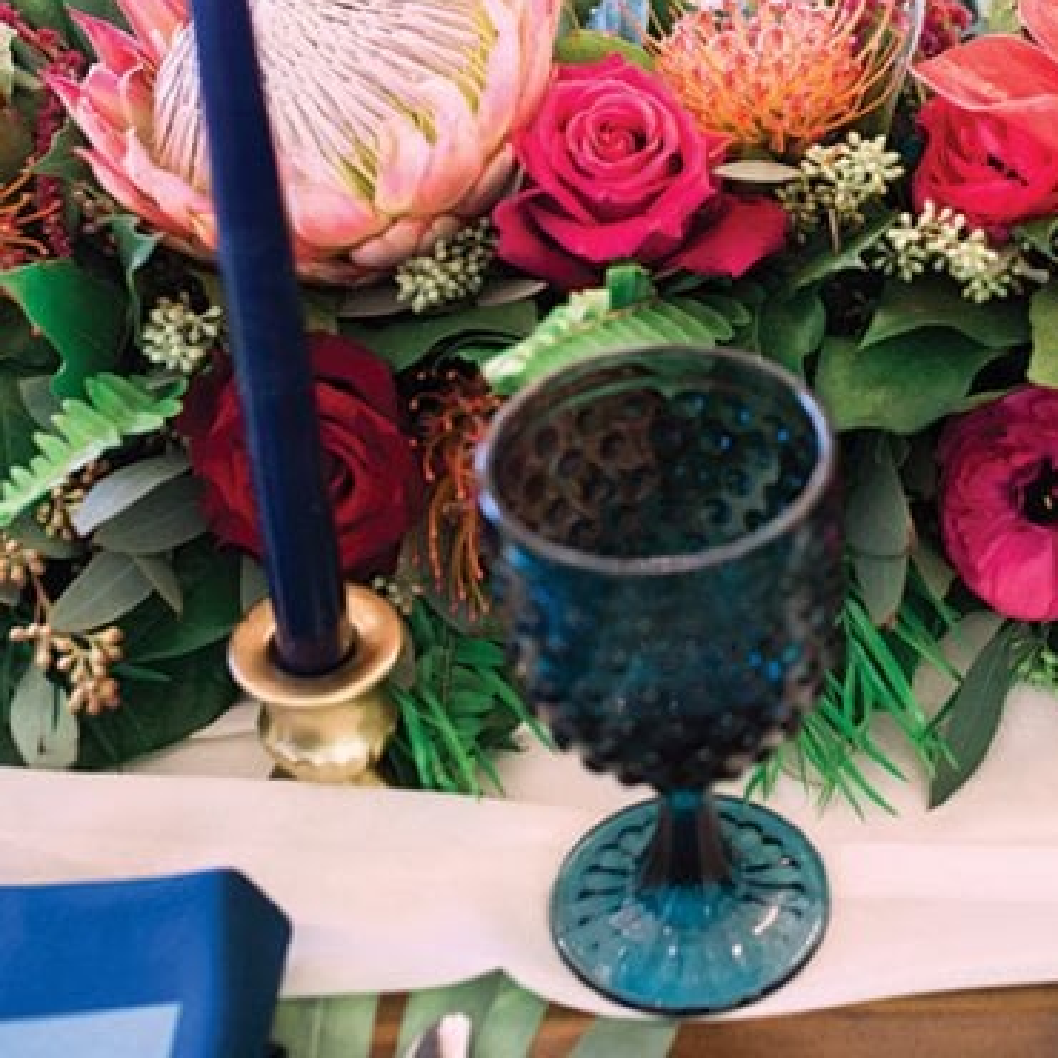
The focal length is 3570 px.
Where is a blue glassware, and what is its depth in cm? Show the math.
Position in the image: (673, 650)
Edge pixels: (650, 353), (696, 1010)
Size in the image = √((696 - 650)² + (1010 - 353)²) = 659 px
Physical size ≈ 17.7 cm
Depth = focal length × physical size / size in the image = 3570 × 17.7 / 659 = 95.9 cm
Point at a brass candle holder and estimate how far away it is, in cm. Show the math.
Position in the image: (330, 699)
Edge pixels: (315, 782), (347, 584)
Size in the image = √((347 - 315)² + (782 - 584)²) = 201 px
Physical size ≈ 5.7 cm
Depth = focal length × physical size / size in the image = 3570 × 5.7 / 201 = 101.2 cm
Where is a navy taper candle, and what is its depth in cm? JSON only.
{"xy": [261, 270], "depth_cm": 94.2}
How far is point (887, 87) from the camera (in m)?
1.096
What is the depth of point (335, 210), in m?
1.026
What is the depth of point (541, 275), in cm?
105.4
